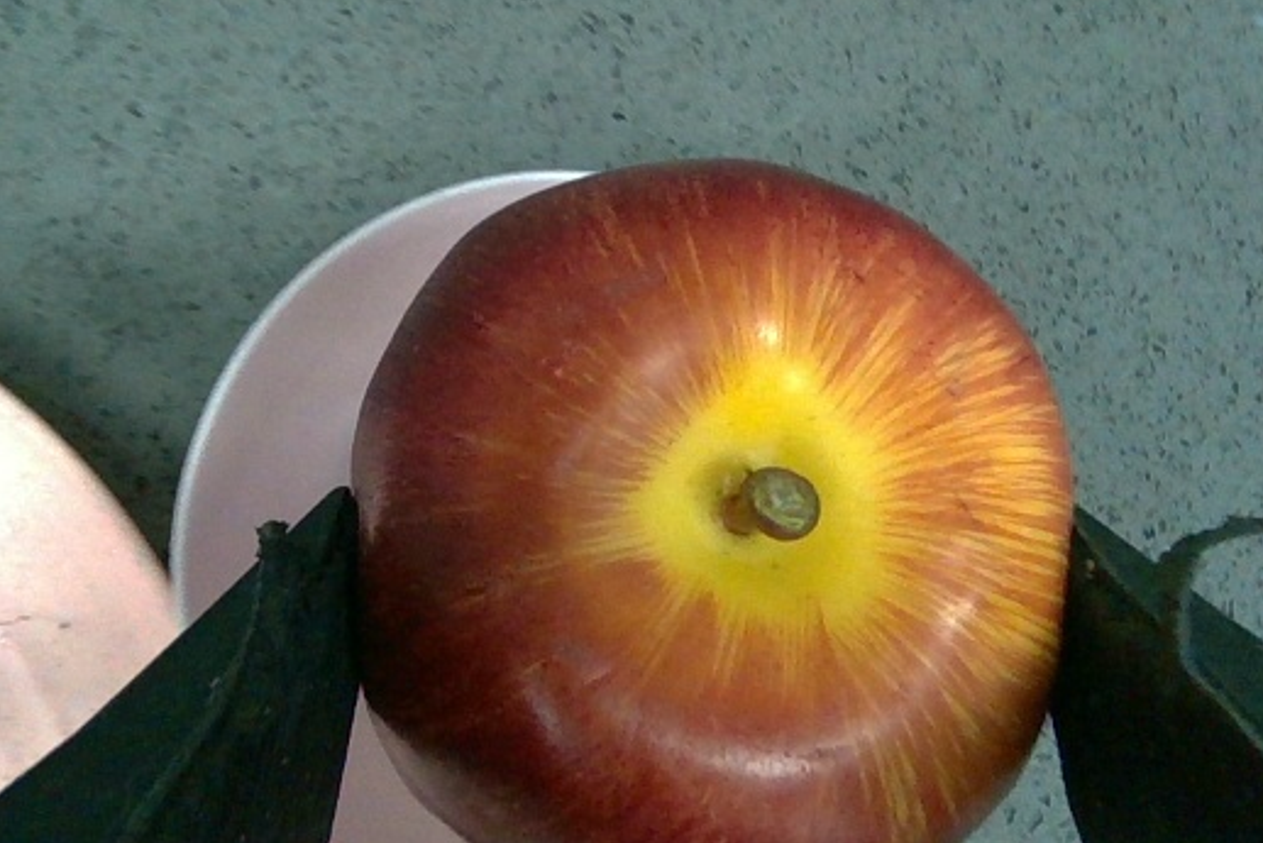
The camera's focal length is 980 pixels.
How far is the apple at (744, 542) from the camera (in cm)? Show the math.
Physical size ≈ 6.4 cm
Endpoints: (362, 542), (1068, 542)
Apparent size = 1068 - 362 = 706 px
Distance = focal length · physical size / apparent size = 980 · 6.4 / 706 = 8.9 cm
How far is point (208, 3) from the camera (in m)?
0.21
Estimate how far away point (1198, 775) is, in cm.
7.5
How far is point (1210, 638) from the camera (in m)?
0.08
